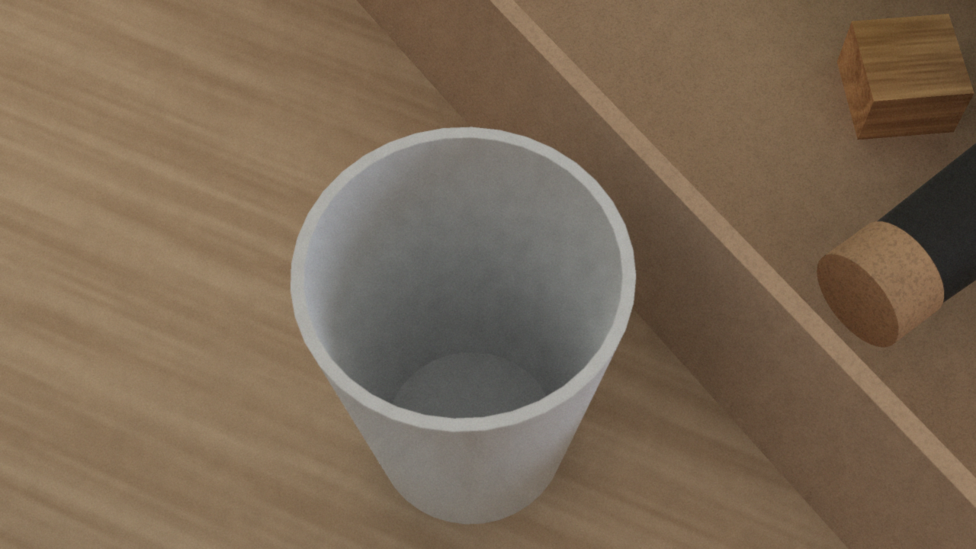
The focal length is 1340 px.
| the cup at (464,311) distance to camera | 15.0 inches |
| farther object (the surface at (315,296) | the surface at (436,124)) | the surface at (436,124) |
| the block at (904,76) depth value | 16.5 inches |
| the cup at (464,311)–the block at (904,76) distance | 6.3 inches |
